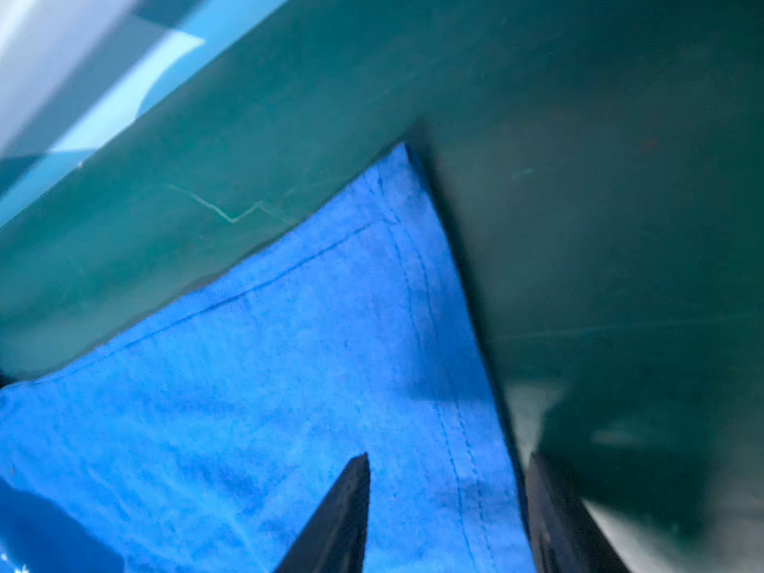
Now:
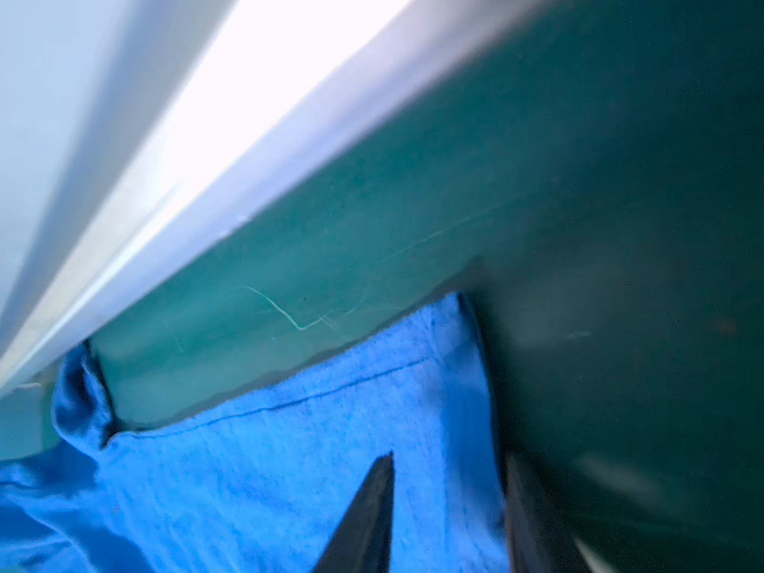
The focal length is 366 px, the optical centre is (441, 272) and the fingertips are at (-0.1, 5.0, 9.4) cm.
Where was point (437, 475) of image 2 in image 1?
[388, 337]
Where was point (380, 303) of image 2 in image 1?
[323, 177]
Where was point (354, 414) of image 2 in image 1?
[300, 295]
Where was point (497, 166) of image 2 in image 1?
[445, 12]
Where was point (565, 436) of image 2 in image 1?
[515, 269]
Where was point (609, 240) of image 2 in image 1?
[550, 76]
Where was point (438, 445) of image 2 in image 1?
[387, 305]
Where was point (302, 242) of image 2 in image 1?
[230, 125]
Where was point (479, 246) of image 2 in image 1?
[427, 100]
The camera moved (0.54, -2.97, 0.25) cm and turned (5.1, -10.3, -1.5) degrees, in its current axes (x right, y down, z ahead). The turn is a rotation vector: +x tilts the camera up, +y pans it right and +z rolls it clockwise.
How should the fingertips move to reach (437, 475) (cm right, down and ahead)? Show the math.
Same point in image 1: (388, 337)
Lens distortion: small
Without the rotation = (388, 337) rotated by (-5.1, 10.3, 1.5) degrees = (452, 370)
Shift in y = 370 - 475 = -105 px
Pixels from centre = 370 - 272 = 98 px
Depth = (focal length · move down - pixels from centre · move ahead) / shift = (366 · (-2.97) - 98 · 0.25) / (-105) = (-1087.02 - 24.5) / (-105) = -1111.52 / (-105) = 10.6 cm
Right of the camera ≈ -0.1 cm
Down from the camera ≈ 5.5 cm
From the fingertips = (right, down, depth) - fingertips = (-0.1, 5.5, 10.6) - (-0.1, 5.0, 9.4) = (0.0, 0.5, 1.2) cm
Between the fingers? maybe
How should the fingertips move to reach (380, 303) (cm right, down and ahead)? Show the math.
Same point in image 1: (323, 177)
Lens distortion: small
Without the rotation = (323, 177) rotated by (-5.1, 10.3, 1.5) degrees = (396, 212)
Shift in y = 212 - 303 = -91 px
Pixels from centre = 212 - 272 = -60 px
Depth = (focal length · move down - pixels from centre · move ahead) / shift = (366 · (-2.97) - (-60) · 0.25) / (-91) = (-1087.02 - (-15)) / (-91) = -1072.02 / (-91) = 11.8 cm
Right of the camera = (x - centre x) · depth / focal length = (380 - 441) · 11.8 / 366 = -2.0 cm
Down from the camera = (y - centre y) · depth / focal length = (303 - 272) · 11.8 / 366 = 1.0 cm
From the fingertips = (right, down, depth) - fingertips = (-2.0, 1.0, 11.8) - (-0.1, 5.0, 9.4) = (-1.9, -4.0, 2.4) cm
Between the fingers? no
